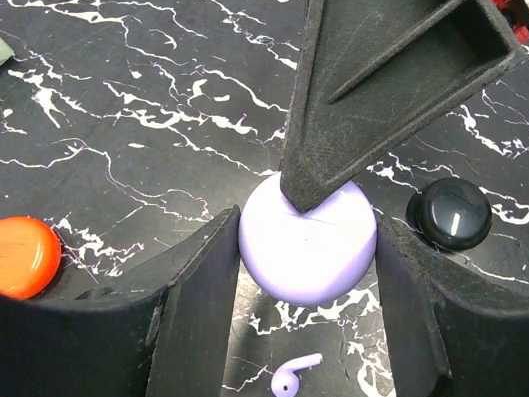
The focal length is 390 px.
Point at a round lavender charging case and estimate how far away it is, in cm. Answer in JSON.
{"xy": [306, 258], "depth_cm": 13.0}
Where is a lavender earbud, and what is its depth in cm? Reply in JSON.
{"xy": [293, 379], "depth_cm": 21.7}
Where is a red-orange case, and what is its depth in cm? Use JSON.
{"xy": [25, 258], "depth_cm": 21.9}
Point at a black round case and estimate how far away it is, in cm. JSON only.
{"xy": [451, 215], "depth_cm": 24.9}
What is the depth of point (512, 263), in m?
0.261
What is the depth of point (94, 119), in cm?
27.6
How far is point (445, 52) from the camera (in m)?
0.119
